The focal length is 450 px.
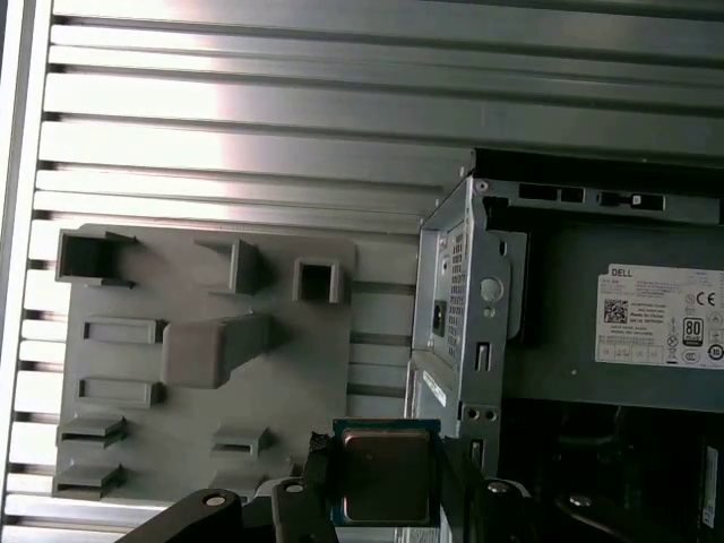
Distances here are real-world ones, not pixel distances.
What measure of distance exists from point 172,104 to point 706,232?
0.364 metres

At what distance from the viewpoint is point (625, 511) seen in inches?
3.94

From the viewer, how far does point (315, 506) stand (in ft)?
0.322

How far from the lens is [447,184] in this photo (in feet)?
1.158

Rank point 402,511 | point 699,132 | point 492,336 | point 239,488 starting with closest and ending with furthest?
point 402,511
point 492,336
point 239,488
point 699,132

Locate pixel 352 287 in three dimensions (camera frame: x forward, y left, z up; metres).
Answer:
(0.349, 0.008, -0.008)

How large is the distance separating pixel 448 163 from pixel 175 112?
22.2 cm

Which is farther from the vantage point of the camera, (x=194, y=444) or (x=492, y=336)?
(x=194, y=444)

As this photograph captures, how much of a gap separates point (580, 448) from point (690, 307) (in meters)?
0.175

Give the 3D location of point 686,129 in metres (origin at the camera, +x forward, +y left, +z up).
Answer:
(0.356, -0.261, 0.119)

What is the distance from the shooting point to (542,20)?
360 millimetres

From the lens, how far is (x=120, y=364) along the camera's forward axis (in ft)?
1.112

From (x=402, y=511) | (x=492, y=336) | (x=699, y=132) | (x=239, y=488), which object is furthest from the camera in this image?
(x=699, y=132)

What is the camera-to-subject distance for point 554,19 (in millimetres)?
360

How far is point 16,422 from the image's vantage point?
0.345 m

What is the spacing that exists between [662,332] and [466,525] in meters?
0.140

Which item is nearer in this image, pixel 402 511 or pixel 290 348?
pixel 402 511

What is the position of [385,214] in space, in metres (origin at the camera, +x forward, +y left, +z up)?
(0.352, -0.018, 0.049)

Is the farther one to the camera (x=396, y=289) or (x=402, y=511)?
(x=396, y=289)

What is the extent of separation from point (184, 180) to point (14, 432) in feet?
0.780

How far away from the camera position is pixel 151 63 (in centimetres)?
35.9

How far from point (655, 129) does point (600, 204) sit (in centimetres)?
23.8

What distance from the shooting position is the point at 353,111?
0.356 m
